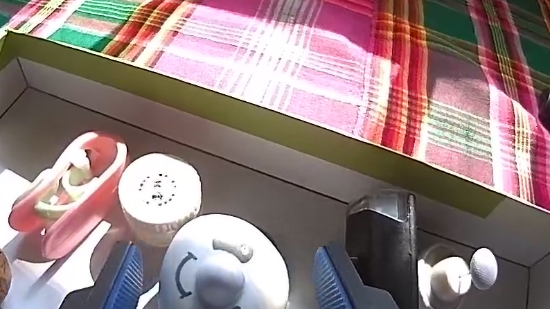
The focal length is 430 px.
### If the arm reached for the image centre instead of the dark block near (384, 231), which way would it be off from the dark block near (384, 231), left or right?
Left

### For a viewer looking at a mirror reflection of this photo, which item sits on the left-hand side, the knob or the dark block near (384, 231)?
The dark block

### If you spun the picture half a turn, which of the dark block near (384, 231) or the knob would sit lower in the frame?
The dark block

